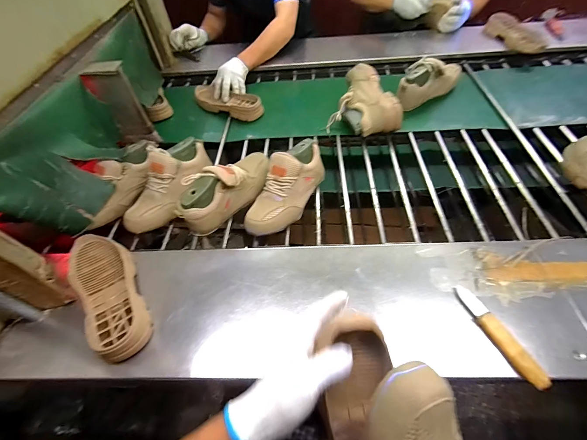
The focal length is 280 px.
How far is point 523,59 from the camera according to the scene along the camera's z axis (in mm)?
1003

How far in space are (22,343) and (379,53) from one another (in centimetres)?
148.9

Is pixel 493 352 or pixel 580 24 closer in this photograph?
pixel 493 352

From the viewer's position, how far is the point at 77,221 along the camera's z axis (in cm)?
59.2

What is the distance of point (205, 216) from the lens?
58.6 cm

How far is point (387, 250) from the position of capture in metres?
0.537

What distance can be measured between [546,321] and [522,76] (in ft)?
2.990

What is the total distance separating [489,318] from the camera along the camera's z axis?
0.437m

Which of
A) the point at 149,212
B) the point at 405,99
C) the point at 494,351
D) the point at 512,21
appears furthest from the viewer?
the point at 512,21

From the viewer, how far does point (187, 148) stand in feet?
2.184

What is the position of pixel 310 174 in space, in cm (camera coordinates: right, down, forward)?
(3.9, -10.5, 64.1)

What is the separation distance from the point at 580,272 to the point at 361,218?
62.3cm

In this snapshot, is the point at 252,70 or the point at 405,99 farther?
the point at 252,70

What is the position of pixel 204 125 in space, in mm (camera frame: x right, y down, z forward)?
(-294, -310, 908)

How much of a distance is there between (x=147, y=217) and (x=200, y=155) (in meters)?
0.197

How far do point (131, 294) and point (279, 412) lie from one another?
329 millimetres

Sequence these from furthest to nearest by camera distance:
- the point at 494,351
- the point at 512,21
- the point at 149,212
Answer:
the point at 512,21
the point at 149,212
the point at 494,351

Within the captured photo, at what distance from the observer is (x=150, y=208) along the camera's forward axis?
611 mm

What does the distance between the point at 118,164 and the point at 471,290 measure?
0.764 meters

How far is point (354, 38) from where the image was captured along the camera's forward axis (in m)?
1.285

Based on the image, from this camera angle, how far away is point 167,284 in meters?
0.519

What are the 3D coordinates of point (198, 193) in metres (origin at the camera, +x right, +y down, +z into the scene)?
(-0.197, -0.055, 0.567)

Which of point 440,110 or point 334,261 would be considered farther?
point 440,110
